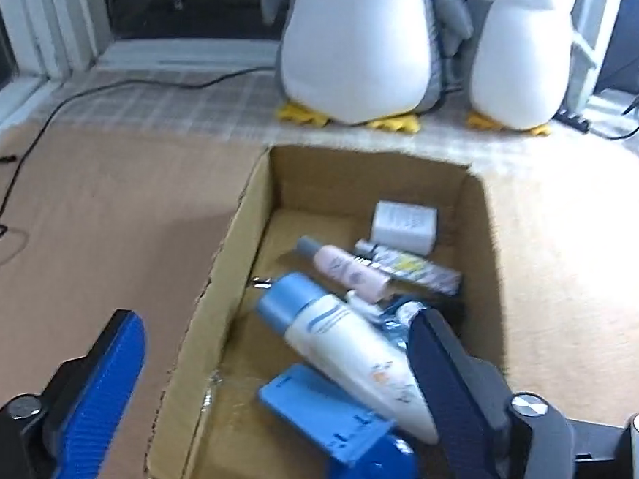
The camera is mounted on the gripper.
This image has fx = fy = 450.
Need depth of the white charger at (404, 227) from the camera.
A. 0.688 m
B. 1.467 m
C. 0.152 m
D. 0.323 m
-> D. 0.323 m
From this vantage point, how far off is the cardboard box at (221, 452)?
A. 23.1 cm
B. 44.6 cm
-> A. 23.1 cm
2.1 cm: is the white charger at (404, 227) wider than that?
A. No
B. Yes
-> B. Yes
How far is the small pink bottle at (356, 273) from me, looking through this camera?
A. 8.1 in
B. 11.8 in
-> B. 11.8 in
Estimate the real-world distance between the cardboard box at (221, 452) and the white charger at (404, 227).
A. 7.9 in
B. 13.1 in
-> A. 7.9 in
